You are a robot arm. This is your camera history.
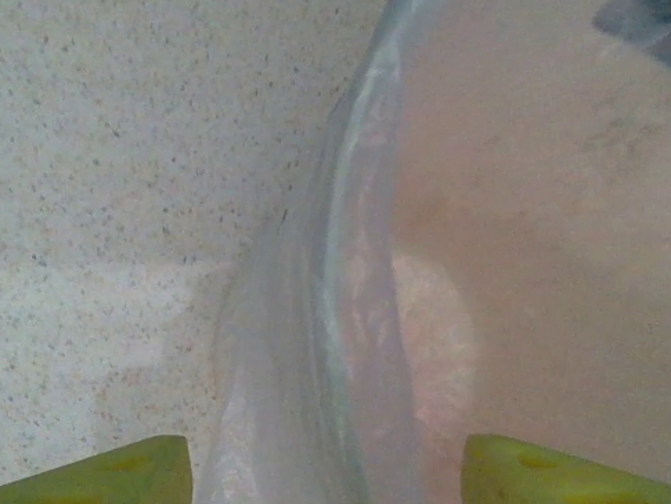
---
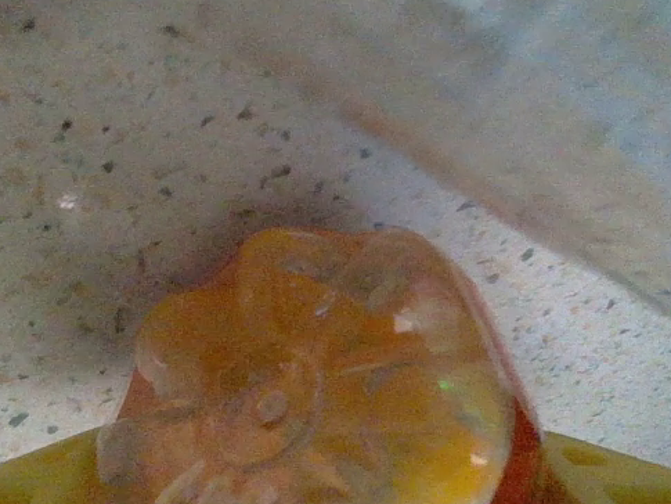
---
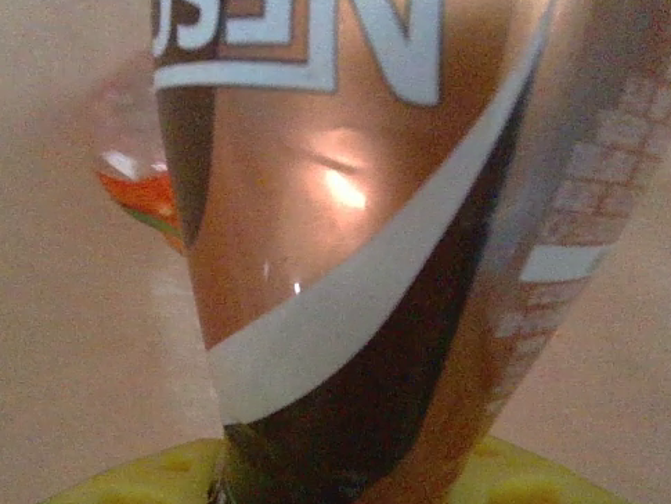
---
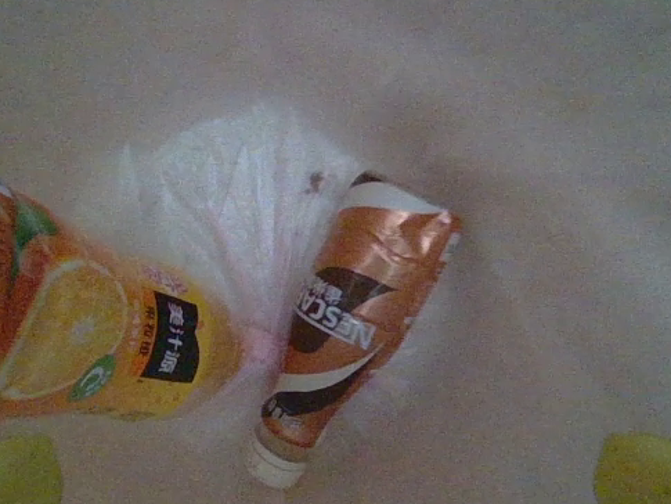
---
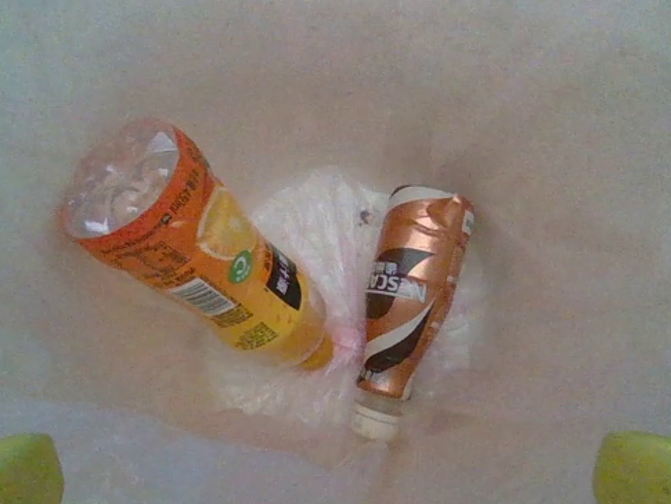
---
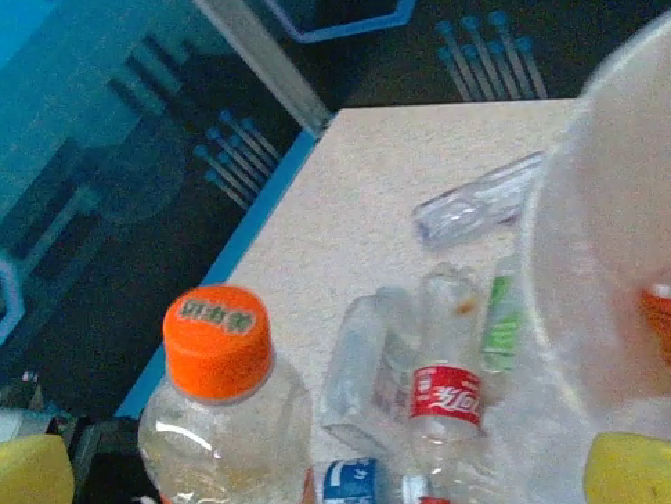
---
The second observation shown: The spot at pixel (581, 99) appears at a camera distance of 10.7 cm.
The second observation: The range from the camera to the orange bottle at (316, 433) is 6.9 cm.
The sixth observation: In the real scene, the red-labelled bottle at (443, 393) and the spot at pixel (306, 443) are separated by 30.9 cm, point to point.
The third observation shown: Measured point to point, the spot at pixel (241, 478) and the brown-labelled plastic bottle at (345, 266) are 3.0 cm apart.
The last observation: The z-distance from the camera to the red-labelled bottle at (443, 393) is 46.6 cm.
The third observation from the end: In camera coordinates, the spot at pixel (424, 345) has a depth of 28.7 cm.
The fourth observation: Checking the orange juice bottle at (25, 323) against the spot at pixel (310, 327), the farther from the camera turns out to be the spot at pixel (310, 327).
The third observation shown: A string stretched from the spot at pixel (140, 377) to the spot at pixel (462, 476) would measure 25.0 cm.
